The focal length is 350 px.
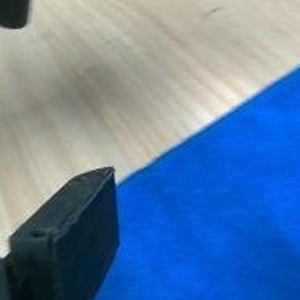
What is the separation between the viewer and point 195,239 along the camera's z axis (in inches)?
6.25

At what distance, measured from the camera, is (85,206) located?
3.21 inches

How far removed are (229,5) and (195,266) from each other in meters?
0.199

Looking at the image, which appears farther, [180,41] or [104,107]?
[180,41]

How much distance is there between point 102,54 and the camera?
10.38 inches

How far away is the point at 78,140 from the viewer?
0.713ft

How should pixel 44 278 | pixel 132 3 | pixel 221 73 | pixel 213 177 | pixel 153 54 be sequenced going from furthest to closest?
pixel 132 3, pixel 153 54, pixel 221 73, pixel 213 177, pixel 44 278

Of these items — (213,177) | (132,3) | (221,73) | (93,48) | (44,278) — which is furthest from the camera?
(132,3)

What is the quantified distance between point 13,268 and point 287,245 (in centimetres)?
11.5

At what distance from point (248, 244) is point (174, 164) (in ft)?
0.191

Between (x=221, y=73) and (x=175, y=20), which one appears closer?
(x=221, y=73)

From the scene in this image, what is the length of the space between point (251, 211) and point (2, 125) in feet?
0.551

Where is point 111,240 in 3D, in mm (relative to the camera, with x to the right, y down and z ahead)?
(-10, 24, 97)

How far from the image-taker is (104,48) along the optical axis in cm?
26.8

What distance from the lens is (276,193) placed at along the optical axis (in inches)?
6.32

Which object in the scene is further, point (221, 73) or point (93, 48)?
point (93, 48)

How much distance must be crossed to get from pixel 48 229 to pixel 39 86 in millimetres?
203

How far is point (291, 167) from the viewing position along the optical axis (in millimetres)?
166

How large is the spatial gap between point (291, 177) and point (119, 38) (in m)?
0.170

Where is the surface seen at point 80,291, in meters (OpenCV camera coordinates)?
(-0.015, 0.030, 0.078)

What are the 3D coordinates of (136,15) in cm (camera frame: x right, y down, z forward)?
(-0.9, -10.4, 28.4)

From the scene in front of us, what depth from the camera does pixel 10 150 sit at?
0.744ft

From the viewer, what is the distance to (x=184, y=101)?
21.5 cm
